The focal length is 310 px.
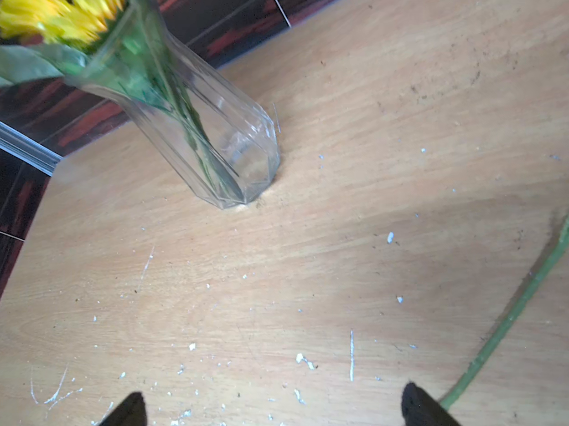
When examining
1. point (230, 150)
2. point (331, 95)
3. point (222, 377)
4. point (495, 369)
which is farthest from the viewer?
point (331, 95)

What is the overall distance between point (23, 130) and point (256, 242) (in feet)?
2.360

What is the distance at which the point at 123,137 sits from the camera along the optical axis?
59.0cm

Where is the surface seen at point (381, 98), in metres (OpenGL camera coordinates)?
(0.092, 0.102, -0.307)

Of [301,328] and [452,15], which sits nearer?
[301,328]

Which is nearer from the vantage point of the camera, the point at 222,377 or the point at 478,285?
the point at 478,285

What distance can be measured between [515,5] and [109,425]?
37.7 centimetres

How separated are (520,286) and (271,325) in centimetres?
17.4

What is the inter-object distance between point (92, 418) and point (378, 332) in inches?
12.87

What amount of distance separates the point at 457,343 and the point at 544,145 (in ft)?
0.451

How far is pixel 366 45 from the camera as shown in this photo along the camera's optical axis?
1.141 ft

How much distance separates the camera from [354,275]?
242 mm

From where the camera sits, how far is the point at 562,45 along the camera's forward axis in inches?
9.54

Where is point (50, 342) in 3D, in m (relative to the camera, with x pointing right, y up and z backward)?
(-0.347, -0.179, -0.422)

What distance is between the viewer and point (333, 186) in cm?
28.9

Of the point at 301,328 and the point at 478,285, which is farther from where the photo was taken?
the point at 301,328

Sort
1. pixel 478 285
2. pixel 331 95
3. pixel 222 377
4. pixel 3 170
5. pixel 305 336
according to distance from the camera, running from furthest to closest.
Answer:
pixel 3 170
pixel 331 95
pixel 222 377
pixel 305 336
pixel 478 285

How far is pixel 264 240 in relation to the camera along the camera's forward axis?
0.303 metres

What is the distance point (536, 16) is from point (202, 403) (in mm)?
407

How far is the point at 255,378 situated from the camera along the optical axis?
0.803ft

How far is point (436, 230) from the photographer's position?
0.744ft

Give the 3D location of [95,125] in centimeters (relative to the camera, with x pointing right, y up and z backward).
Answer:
(-41.2, 17.6, -65.3)

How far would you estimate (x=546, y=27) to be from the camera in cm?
25.5
